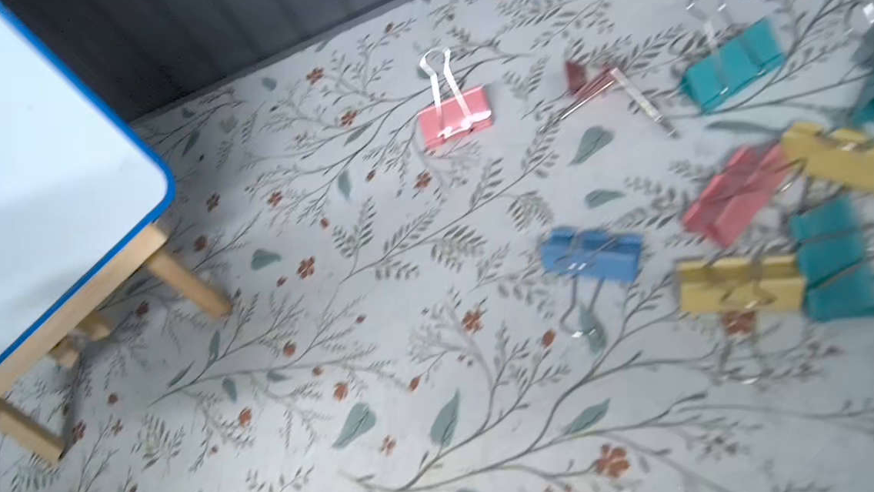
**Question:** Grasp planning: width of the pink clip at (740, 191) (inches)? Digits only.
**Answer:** 1.1

